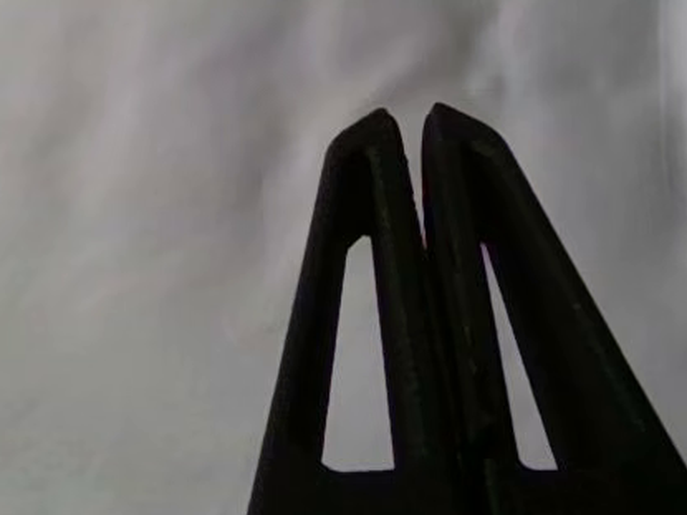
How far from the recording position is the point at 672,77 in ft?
1.20

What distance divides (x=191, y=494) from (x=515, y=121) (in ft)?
0.52

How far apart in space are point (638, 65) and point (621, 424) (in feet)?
0.98

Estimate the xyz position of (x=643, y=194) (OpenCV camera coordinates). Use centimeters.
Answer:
(9.3, -2.0, 34.0)

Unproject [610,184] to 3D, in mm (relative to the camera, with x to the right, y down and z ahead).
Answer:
(83, -23, 342)

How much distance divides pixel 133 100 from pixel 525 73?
131mm

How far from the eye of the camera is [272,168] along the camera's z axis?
13.27 inches

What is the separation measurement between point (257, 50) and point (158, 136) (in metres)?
0.05

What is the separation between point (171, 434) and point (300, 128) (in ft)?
0.35

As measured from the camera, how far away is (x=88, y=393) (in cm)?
30.2

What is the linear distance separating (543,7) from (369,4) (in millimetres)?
62

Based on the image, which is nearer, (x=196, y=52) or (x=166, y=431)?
(x=166, y=431)

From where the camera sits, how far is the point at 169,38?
1.176ft

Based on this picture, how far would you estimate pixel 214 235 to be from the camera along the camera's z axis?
326 millimetres

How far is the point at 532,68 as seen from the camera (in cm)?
36.5

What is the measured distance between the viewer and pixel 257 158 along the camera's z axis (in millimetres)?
339

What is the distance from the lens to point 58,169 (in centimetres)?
33.1

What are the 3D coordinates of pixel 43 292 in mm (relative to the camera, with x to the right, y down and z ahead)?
(-88, 10, 314)

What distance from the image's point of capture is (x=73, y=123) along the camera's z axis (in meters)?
0.34

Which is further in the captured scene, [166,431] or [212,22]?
[212,22]
